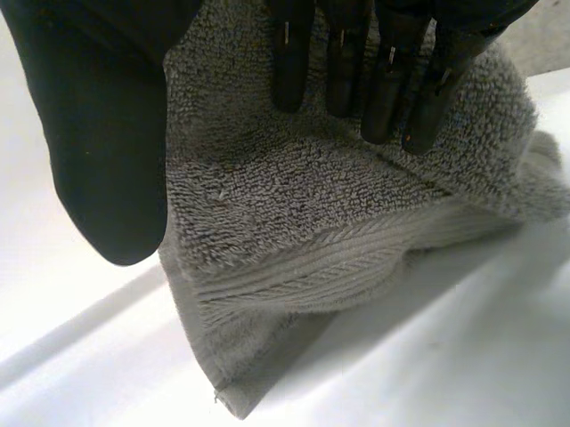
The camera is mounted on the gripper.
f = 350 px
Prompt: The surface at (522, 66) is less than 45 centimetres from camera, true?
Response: no

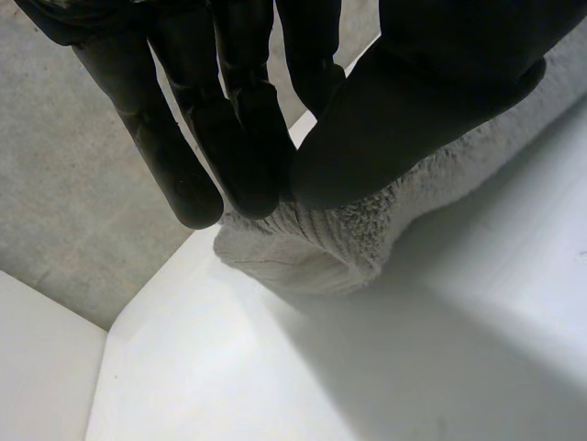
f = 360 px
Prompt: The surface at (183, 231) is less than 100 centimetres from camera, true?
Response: yes

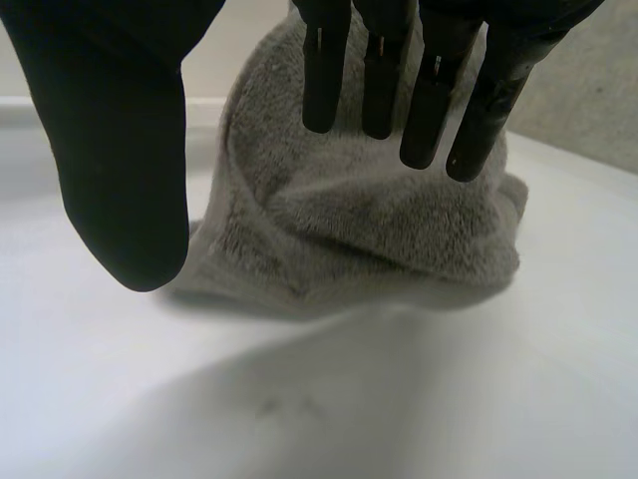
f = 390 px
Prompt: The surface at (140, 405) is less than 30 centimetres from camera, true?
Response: yes

